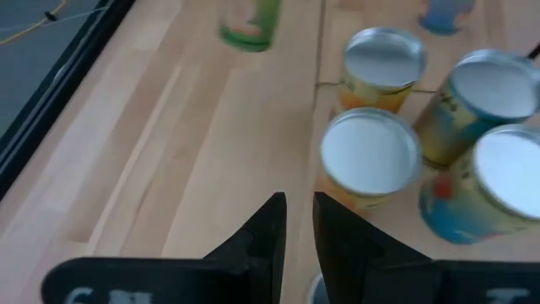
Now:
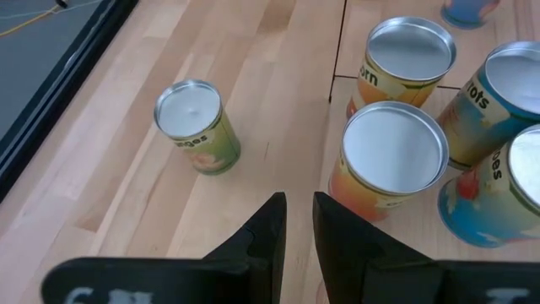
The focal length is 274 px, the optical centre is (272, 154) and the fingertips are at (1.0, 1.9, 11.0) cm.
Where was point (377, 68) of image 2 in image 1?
[354, 76]
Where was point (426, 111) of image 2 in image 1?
[401, 115]
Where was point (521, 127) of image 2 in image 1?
[486, 128]
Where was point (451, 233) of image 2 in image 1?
[432, 232]
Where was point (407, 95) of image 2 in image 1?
[383, 100]
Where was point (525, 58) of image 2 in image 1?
[490, 64]
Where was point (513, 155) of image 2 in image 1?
[479, 156]
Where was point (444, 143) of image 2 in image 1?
[417, 145]
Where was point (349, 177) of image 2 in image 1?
[328, 182]
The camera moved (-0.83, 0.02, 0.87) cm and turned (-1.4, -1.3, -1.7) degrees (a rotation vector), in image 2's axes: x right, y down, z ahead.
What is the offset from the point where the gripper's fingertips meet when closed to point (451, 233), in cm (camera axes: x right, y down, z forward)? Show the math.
In image 1: (432, 232)
Lens distortion: small, but the point shifts too little to triangulate reliably
Estimated depth ≈ 24.5 cm
Right of the camera ≈ 16.3 cm
Down from the camera ≈ 7.1 cm
From the fingertips = (right, down, depth) - fingertips = (16.3, 7.1, 24.5) - (1.0, 1.9, 11.0) = (15.3, 5.2, 13.5) cm
Between the fingers? no
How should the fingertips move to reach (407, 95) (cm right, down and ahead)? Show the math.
In image 1: (383, 100)
Lens distortion: small, but the point shifts too little to triangulate reliably
Estimated depth ≈ 21.5 cm
Right of the camera = (x - centre x) × depth / focal length = (407 - 272) × 21.5 / 274 = 10.6 cm
Down from the camera = (y - centre y) × depth / focal length = (95 - 154) × 21.5 / 274 = -4.6 cm
From the fingertips = (right, down, depth) - fingertips = (10.6, -4.6, 21.5) - (1.0, 1.9, 11.0) = (9.6, -6.5, 10.5) cm
Between the fingers? no
